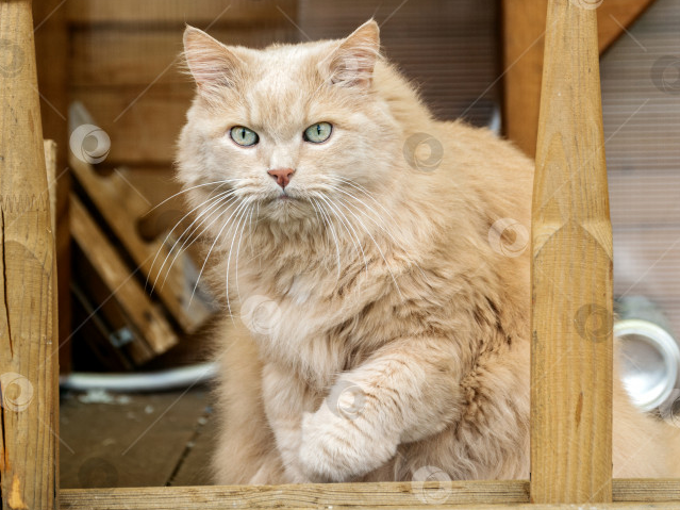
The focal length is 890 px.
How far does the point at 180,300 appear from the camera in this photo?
11.5 feet

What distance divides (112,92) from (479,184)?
2041 millimetres

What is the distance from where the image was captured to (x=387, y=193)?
175cm

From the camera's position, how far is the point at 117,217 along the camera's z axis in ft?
11.3

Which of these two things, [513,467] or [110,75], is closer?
[513,467]

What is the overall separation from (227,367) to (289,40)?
1.55 meters

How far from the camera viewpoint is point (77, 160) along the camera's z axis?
347cm

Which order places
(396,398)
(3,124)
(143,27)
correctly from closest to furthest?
(3,124) < (396,398) < (143,27)

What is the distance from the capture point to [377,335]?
1.74 m

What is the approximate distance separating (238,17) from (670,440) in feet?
7.08

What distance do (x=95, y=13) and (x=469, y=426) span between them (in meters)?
2.39

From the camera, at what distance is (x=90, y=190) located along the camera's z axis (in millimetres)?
3434

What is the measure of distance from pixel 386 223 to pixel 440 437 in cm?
43

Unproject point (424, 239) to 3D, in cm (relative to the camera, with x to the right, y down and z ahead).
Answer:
(16, -3, 172)

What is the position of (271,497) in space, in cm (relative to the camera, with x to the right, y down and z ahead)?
(-11, 38, 140)

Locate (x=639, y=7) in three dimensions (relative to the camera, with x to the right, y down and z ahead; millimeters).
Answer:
(902, -745, 2700)

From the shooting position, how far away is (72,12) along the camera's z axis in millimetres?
3378

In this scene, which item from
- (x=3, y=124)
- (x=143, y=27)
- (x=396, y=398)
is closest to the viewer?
(x=3, y=124)

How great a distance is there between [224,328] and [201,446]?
77cm

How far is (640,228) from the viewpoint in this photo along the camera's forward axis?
3002 mm

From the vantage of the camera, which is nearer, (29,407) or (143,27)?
(29,407)

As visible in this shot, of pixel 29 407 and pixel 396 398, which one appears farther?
pixel 396 398

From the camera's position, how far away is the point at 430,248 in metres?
1.72
